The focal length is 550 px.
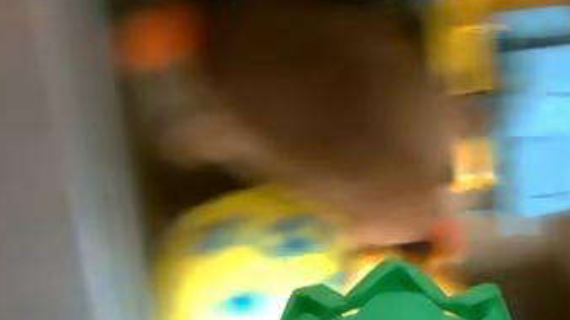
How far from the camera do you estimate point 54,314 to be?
248 mm

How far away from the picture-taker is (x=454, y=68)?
0.197 meters

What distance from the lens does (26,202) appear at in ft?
0.804

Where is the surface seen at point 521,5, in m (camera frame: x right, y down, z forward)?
(0.089, -0.059, 0.195)

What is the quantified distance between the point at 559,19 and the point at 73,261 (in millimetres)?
218

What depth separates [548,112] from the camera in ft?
0.623

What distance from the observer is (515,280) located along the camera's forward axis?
26.1 centimetres

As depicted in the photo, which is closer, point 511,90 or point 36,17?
point 511,90

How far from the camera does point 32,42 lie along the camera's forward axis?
0.795ft

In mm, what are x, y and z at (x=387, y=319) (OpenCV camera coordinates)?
(14, 22, 75)

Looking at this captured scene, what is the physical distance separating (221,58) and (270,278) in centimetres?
7.6

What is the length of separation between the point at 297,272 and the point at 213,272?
28mm

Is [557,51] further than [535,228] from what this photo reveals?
No

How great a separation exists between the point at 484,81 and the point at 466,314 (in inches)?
5.34

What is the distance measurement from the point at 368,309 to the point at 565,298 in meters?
0.220

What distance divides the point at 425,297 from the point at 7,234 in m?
0.211

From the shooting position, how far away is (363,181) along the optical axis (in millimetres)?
190

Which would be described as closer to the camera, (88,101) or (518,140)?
(518,140)

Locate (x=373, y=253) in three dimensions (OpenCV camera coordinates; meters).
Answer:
(0.032, 0.034, 0.196)

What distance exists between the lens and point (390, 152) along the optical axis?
19.1cm

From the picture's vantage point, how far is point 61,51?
0.799 ft
